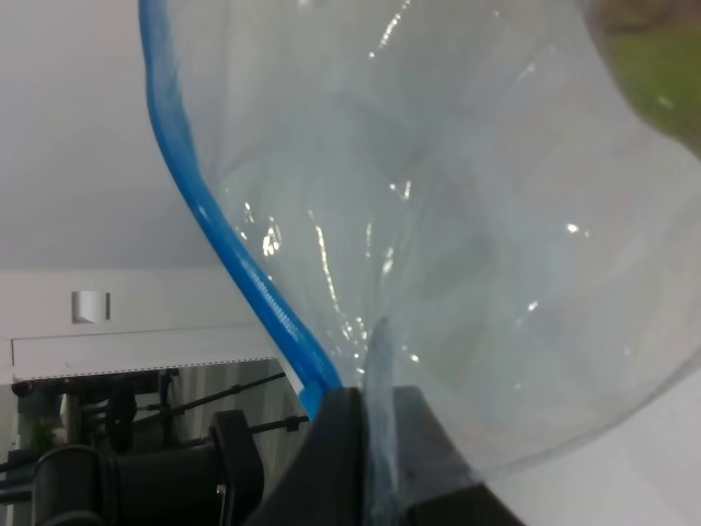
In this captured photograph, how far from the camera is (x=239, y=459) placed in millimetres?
533

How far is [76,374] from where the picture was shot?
130.6 centimetres

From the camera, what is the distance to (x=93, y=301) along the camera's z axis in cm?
124.7

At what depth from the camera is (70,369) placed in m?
1.305

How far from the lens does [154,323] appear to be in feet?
4.298

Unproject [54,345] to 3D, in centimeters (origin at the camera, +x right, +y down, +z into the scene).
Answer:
(-57.1, 15.6, 128.8)

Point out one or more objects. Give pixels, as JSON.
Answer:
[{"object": "blue strip", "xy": [236, 258]}]

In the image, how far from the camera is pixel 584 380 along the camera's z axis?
0.258m

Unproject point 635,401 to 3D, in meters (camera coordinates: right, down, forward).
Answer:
(0.102, 0.050, 0.242)

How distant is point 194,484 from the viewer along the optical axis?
52.8 centimetres

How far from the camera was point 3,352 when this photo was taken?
4.196 feet
